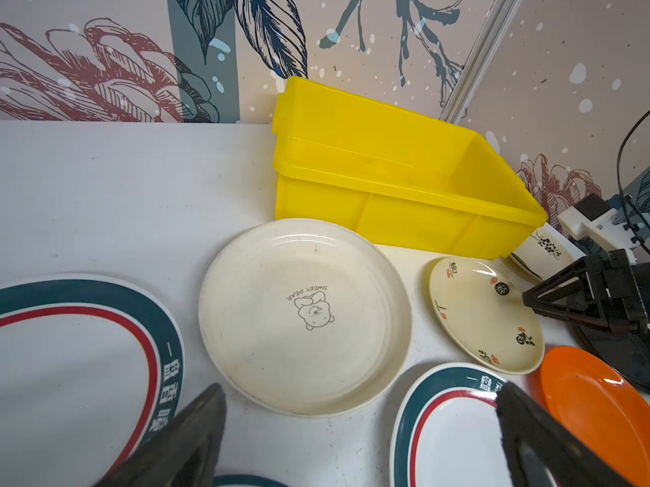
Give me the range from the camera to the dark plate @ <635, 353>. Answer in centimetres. 38.3 cm.
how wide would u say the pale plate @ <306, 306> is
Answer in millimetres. 202 mm.
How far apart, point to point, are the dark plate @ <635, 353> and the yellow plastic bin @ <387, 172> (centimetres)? 44.5 cm.
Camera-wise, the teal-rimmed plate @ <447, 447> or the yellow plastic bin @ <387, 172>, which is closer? The teal-rimmed plate.
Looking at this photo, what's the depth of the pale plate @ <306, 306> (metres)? 0.284 m.
